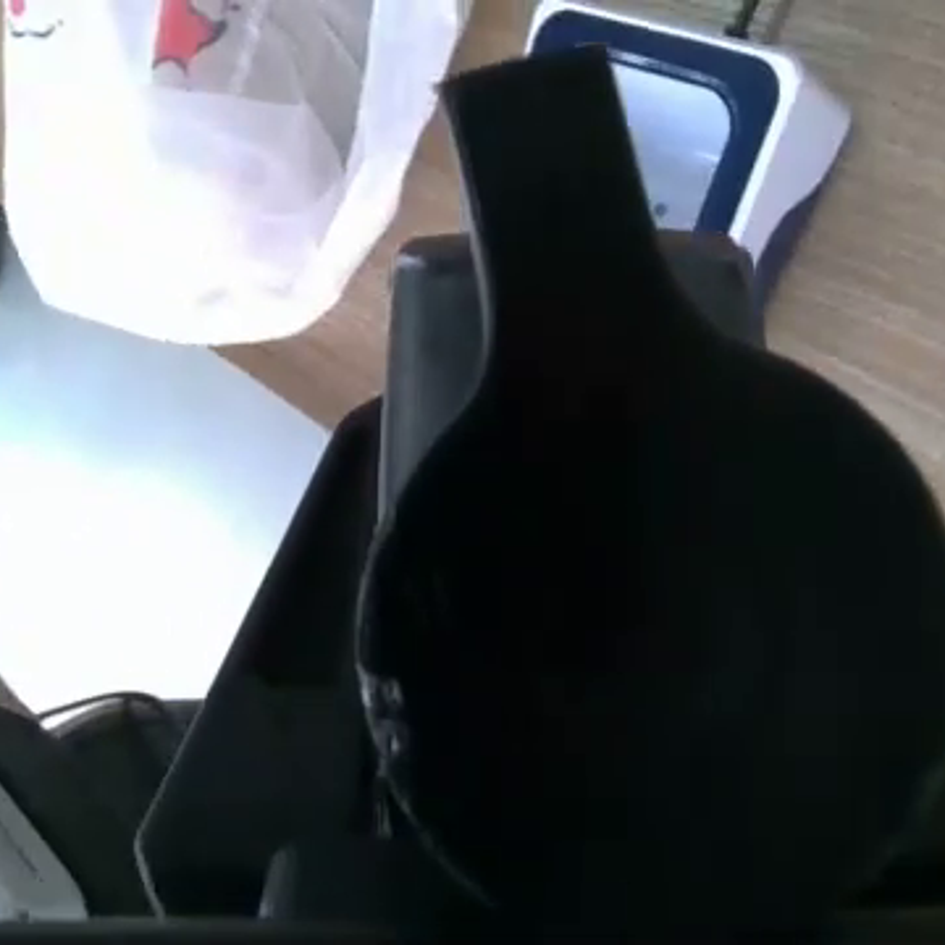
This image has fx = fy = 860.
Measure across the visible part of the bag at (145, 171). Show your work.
Physical size ~ 15.4 cm
Opposite edges: (6, 171), (405, 171)
Size in the image = 405 - 6 = 399 px
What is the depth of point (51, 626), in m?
1.753
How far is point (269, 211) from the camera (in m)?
0.390
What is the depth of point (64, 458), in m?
1.713
